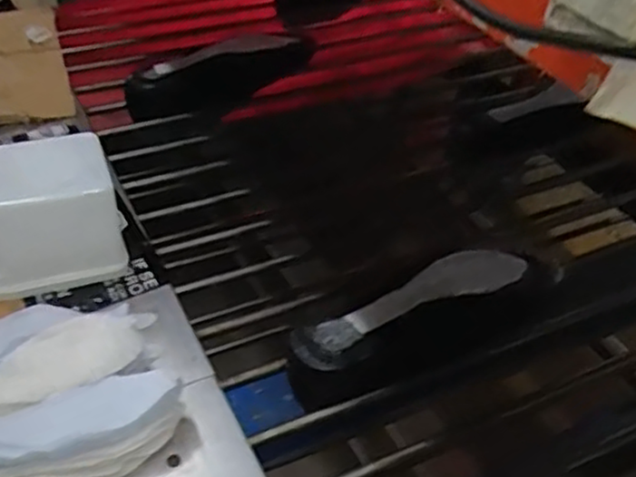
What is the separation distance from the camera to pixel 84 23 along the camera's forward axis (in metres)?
1.192

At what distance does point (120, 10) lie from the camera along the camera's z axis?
4.027 feet

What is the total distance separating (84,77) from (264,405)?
1.892ft

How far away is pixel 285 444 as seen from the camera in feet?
2.574

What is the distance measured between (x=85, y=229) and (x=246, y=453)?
0.803ft

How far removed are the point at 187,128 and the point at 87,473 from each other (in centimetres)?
60.3

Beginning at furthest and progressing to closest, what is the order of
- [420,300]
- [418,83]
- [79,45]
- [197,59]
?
[418,83], [79,45], [197,59], [420,300]

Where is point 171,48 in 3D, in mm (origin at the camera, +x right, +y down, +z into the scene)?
(-242, -315, 1150)

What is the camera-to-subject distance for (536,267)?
68.5 cm

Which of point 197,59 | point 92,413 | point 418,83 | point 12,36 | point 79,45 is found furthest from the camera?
point 418,83

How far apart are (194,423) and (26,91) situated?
0.555m

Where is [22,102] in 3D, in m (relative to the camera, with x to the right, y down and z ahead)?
(-0.391, -0.180, 0.908)

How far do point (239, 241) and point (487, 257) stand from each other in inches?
20.79

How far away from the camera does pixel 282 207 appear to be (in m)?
1.288

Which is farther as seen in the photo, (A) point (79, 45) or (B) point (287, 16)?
(B) point (287, 16)

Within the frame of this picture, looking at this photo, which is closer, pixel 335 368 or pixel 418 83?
pixel 335 368

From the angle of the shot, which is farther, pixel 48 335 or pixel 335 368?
pixel 335 368

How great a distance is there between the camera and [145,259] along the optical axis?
0.677 m

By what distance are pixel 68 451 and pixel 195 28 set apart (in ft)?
3.005

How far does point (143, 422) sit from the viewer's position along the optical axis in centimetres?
50.8

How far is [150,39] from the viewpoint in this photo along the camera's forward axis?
1.172m

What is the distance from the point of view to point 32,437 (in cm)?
48.5

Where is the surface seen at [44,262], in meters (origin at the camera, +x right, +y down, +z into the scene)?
(-0.245, 0.022, 0.617)
